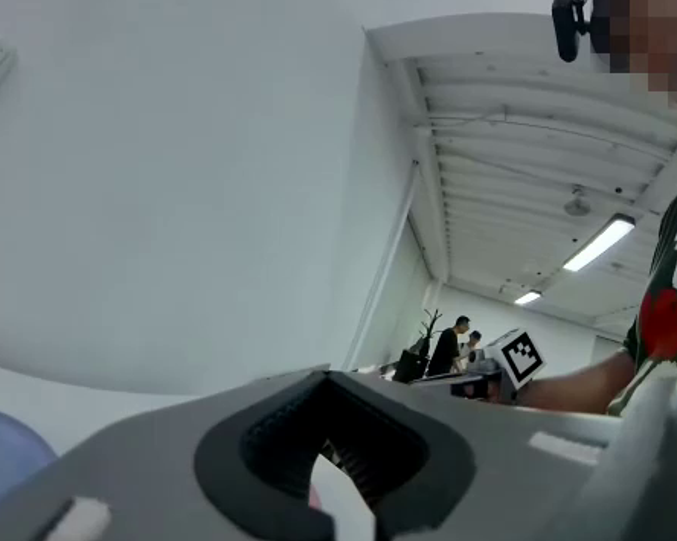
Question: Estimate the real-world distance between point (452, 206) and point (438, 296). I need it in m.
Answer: 2.584 m

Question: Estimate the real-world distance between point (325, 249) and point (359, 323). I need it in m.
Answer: 0.792 m

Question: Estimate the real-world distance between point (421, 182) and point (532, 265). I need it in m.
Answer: 2.556 m

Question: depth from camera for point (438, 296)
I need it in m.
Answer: Point (438, 296) sits about 4.678 m away.

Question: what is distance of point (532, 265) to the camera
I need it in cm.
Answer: Around 299.4 cm.

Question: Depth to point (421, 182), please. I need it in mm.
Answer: That's 2029 mm.

